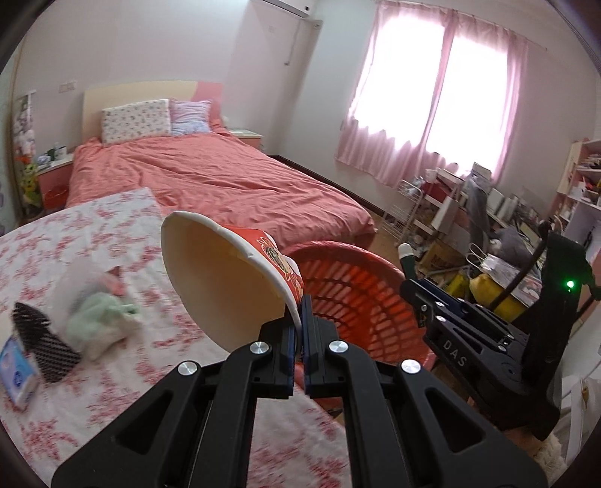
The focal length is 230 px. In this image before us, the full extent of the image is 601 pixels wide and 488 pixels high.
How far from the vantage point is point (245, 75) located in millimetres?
2148

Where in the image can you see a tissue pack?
[17, 368]

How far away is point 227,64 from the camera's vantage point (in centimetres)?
191.2

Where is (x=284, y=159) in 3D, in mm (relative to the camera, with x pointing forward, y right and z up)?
(3181, -207, 1228)

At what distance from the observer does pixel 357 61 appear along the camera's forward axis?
6.645ft

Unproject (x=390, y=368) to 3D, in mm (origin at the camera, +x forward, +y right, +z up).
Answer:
(71, 33, -45)

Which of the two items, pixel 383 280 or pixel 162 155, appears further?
pixel 162 155

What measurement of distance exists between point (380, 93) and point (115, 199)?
2568 mm

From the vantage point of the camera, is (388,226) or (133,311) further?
(388,226)

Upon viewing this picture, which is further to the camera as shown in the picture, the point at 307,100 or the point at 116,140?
the point at 307,100

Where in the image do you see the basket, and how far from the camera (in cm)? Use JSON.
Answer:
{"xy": [349, 285], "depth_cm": 44.3}

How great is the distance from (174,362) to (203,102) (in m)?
2.516

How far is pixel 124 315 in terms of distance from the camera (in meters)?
0.166

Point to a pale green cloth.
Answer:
[101, 319]

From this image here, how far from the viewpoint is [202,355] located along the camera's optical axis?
0.186 metres

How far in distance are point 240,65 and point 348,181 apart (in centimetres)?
193.0

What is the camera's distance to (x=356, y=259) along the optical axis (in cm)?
41.6

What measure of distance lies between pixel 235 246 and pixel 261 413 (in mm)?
155

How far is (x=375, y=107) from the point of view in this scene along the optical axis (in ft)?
6.865

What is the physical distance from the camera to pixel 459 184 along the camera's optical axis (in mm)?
1483

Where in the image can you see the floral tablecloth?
[94, 233]
